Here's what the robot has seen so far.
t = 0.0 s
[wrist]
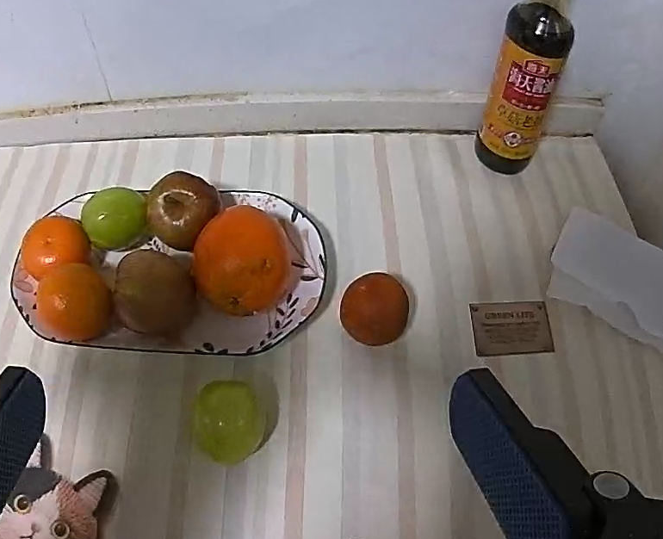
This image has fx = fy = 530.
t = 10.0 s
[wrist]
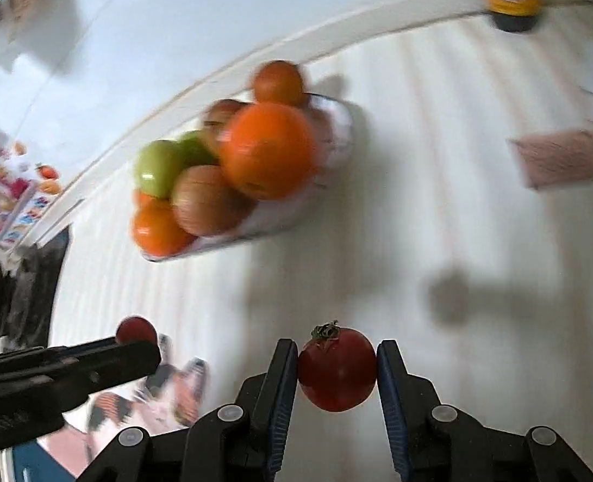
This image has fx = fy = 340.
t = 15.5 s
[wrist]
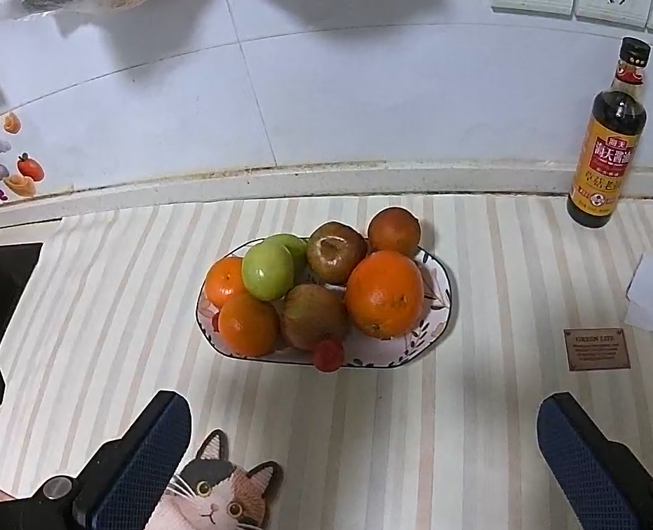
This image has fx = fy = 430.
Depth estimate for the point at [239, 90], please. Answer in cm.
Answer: 47 cm.
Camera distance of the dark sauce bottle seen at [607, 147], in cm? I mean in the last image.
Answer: 38 cm.
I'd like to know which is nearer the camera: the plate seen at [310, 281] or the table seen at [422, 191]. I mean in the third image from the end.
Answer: The plate.
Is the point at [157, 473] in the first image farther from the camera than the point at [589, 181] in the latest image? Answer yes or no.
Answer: No.
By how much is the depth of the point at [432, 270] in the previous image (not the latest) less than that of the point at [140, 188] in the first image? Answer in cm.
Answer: 29 cm.
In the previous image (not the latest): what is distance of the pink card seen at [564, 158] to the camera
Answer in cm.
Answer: 18 cm.
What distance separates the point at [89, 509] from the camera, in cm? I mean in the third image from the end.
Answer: 34 cm.
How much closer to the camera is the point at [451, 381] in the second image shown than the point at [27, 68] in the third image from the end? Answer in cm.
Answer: 27 cm.
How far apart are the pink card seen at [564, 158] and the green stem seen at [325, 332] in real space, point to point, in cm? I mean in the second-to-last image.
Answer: 22 cm.
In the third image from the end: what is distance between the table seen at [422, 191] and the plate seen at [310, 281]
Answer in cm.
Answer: 16 cm.
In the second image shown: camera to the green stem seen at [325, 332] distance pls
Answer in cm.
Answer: 12 cm.
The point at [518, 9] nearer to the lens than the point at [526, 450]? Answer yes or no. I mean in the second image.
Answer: No.
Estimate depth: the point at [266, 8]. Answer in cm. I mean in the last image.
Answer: 38 cm.
